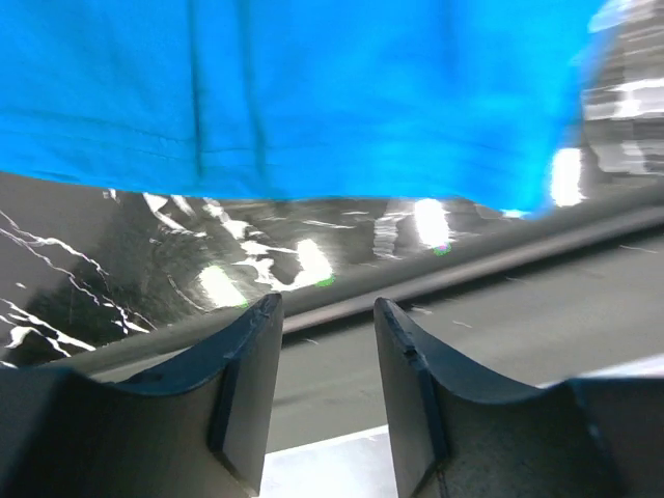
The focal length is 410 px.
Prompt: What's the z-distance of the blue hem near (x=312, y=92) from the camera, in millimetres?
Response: 125 millimetres

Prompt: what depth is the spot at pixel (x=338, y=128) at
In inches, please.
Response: 5.3 inches

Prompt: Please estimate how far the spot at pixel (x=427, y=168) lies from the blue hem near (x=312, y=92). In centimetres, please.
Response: 5.0 centimetres

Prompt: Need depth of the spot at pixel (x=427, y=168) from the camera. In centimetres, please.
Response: 14.6 centimetres

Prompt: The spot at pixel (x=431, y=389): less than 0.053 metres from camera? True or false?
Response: false

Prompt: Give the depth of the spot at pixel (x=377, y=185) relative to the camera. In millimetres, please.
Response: 150 millimetres

